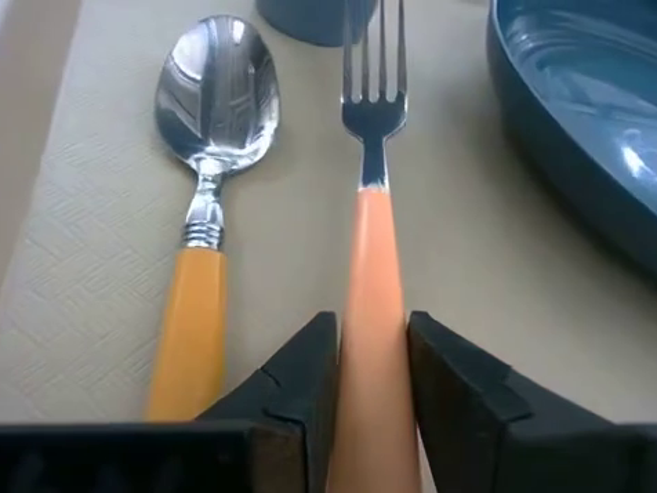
In the approach direction, what's the distance between the fingertips and the fork located at <371, 124>?
1) 87 mm 2) 57 mm
2) 57 mm
Check whether the spoon located at <210, 207> sits less than 30 mm away from the jaw tips.
1) Yes 2) No
2) No
How far should the fingers shift up or down, in the wrist frame, to be in line with the fork located at <371, 124>?
1) down 45 mm 2) up 45 mm
2) up 45 mm
